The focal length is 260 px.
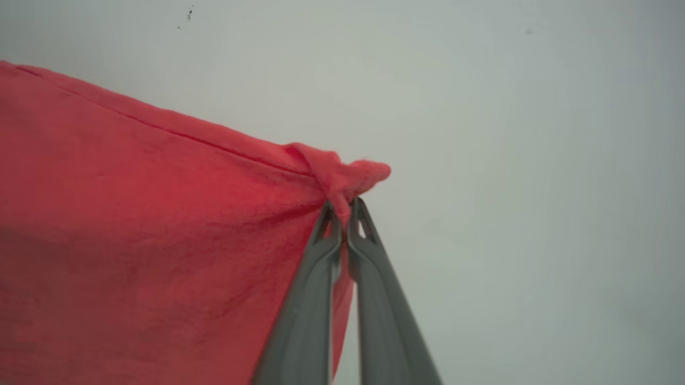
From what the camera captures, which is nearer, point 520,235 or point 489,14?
point 489,14

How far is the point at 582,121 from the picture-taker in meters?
0.297

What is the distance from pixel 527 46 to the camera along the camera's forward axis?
0.907 feet

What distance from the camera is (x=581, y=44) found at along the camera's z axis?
27.8 centimetres

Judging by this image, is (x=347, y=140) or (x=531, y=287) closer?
(x=347, y=140)

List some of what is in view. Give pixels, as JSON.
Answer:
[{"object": "garment", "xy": [134, 224]}]

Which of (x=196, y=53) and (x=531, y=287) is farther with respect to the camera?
(x=531, y=287)

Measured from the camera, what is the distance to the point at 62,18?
28.1 cm

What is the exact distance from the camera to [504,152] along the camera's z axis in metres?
0.298

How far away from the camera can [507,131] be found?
0.974ft

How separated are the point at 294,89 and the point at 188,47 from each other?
13.3 centimetres

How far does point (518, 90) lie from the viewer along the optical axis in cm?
29.2

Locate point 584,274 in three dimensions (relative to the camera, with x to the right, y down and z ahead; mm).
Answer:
(311, 109, 326)

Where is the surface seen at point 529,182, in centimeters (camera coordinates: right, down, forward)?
(22.0, -0.9, 30.6)

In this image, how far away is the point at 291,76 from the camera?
29.8 centimetres

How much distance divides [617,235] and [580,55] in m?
0.238

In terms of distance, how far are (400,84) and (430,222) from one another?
0.168 meters

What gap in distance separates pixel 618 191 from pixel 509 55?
0.777 feet
